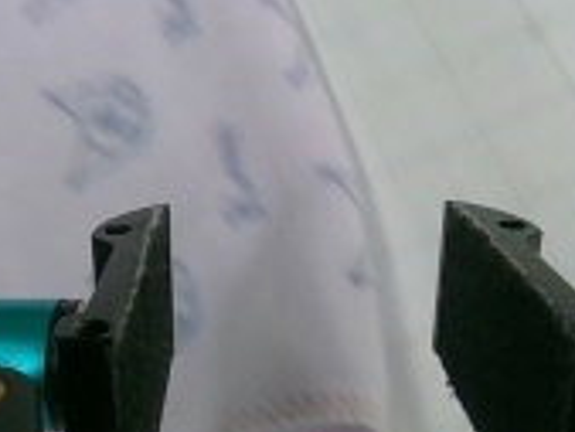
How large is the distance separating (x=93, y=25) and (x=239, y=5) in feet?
0.133

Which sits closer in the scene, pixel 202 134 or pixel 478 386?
pixel 478 386

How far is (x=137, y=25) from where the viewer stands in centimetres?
19.6

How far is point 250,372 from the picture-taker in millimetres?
165

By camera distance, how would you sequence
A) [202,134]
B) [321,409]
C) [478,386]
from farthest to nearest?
[202,134] → [321,409] → [478,386]

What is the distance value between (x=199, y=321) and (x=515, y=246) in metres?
0.094

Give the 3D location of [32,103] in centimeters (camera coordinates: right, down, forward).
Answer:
(-6.8, -3.0, 19.3)

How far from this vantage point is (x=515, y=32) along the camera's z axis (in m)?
0.184

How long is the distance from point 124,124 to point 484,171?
8.9 cm

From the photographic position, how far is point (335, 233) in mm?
173

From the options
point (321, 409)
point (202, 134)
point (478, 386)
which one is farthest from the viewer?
point (202, 134)

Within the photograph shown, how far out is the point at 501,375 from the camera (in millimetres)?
90

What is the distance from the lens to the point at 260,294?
0.170 meters

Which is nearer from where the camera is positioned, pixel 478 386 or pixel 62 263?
pixel 478 386

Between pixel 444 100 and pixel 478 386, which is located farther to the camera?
pixel 444 100

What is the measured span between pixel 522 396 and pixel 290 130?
0.108 m

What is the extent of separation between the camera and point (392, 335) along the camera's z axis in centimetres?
16.5

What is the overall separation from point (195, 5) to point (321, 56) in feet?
0.122

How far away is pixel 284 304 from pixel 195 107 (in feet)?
0.182

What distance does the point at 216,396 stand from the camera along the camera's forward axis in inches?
6.48

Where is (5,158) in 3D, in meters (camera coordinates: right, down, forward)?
(-0.074, -0.015, 0.189)

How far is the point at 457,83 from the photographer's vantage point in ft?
0.596

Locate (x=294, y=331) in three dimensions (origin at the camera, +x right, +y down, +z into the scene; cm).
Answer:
(0.1, 2.6, 16.7)
